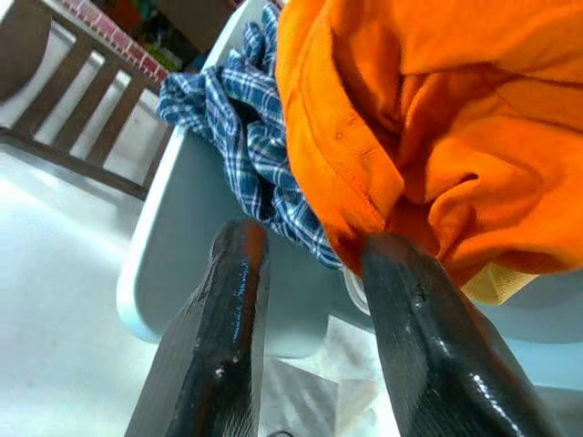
**Question:** Point (146,120) and point (425,342): distance (inches)? Answer in JSON.
**Answer:** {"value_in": 48.5}

**Question:** What is the depth value of point (159,291) (inches)? Answer in JSON.
**Answer:** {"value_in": 10.3}

**Question:** If you stretched a string from point (472,97) straight to point (355,35), how long would it be (inches)? Answer in JSON.
**Answer:** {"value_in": 1.6}

**Question:** Point (520,222) is how far from the camera (inches)? Answer in JSON.
**Answer:** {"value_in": 4.0}

